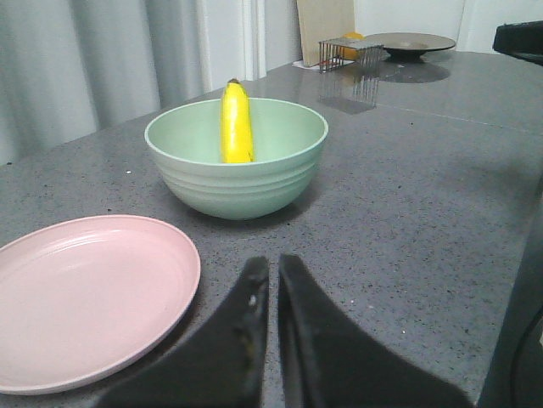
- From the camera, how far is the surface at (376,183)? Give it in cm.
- 54.5 centimetres
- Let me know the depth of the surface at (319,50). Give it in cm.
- 111.1 centimetres
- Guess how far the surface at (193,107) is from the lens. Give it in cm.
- 51.5 centimetres
